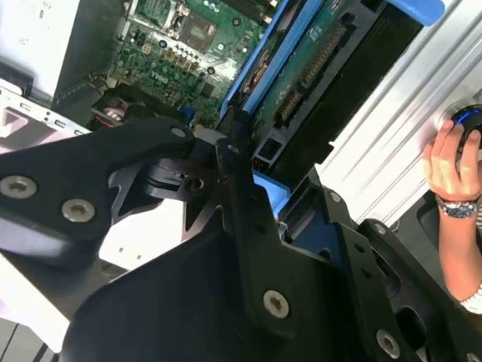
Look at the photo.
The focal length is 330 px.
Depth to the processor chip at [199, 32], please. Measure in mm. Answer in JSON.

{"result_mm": 443}

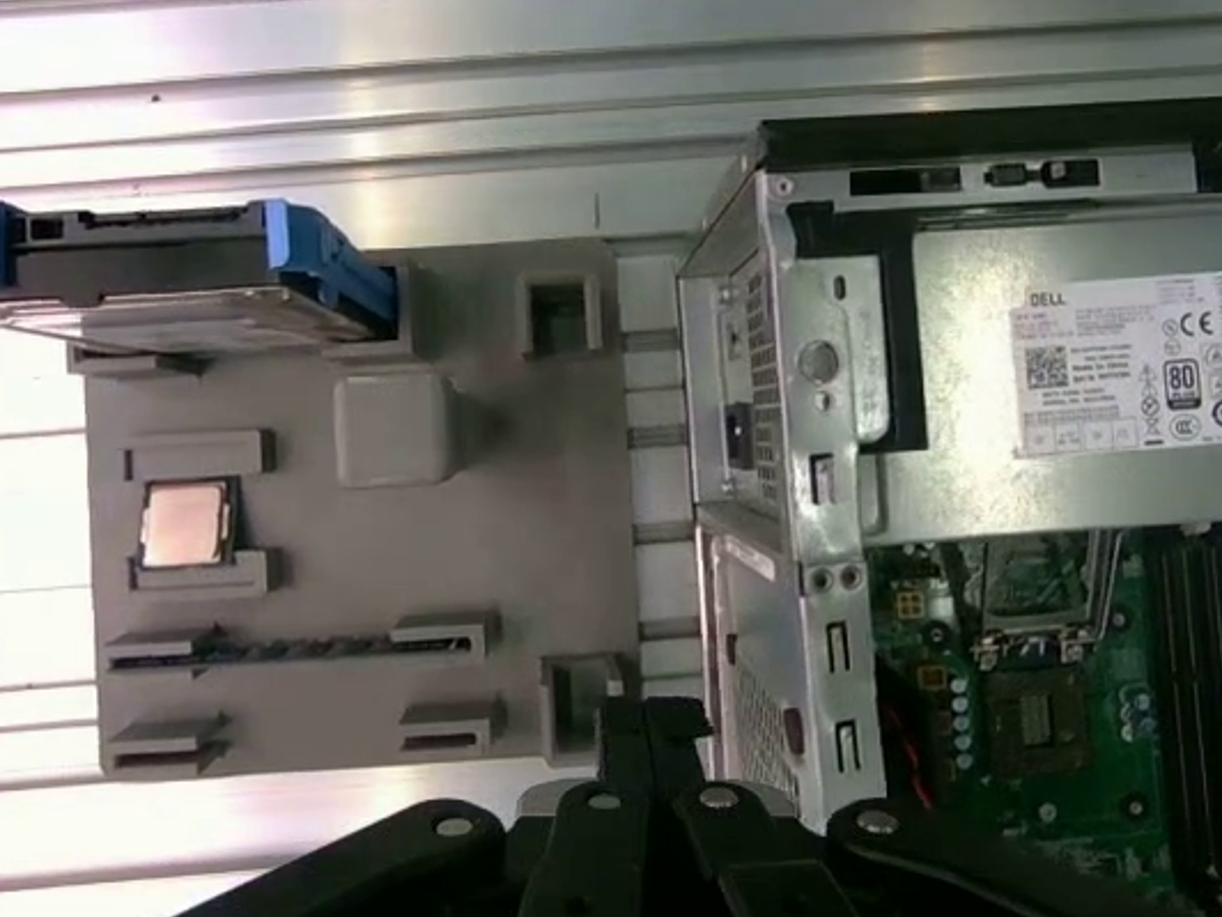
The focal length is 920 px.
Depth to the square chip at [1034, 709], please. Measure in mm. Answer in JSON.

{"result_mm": 358}

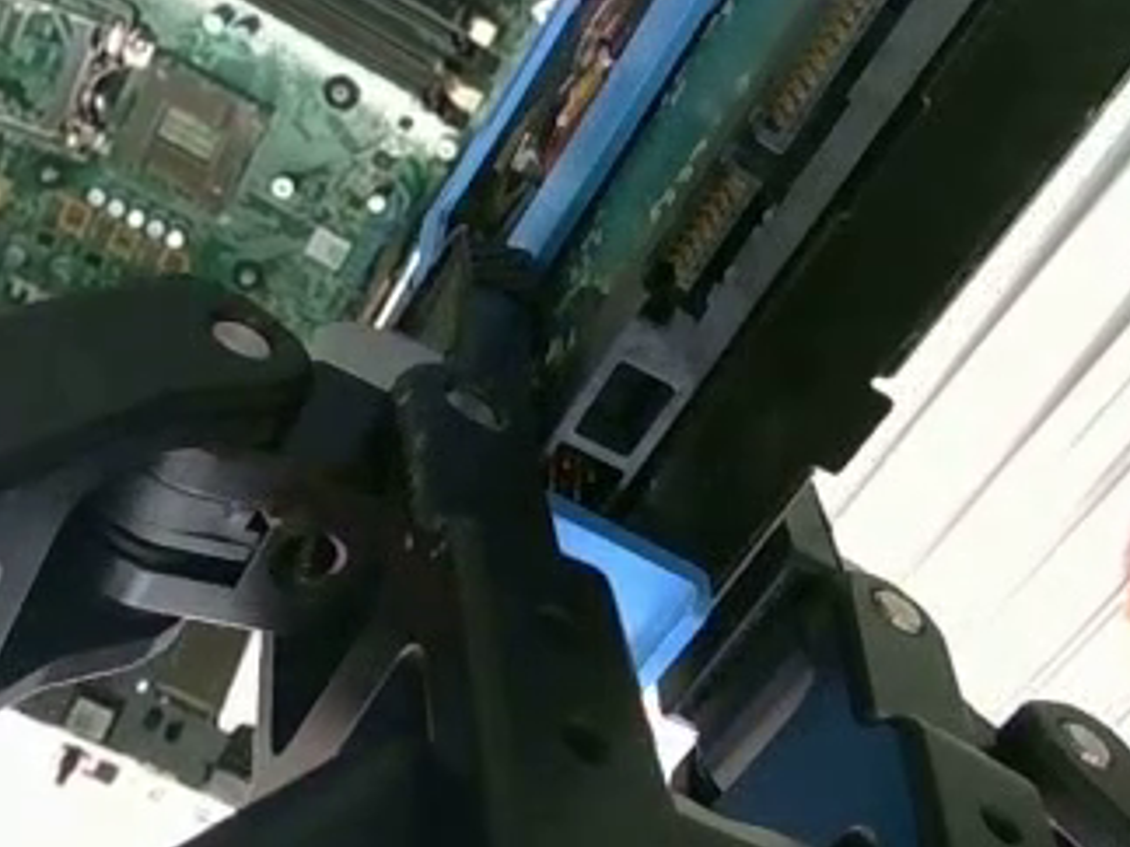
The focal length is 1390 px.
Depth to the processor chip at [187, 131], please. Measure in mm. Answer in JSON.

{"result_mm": 460}

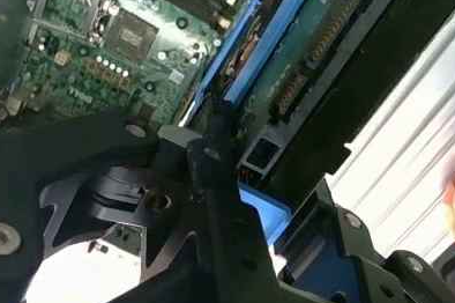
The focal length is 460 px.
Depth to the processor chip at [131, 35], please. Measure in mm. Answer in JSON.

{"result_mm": 449}

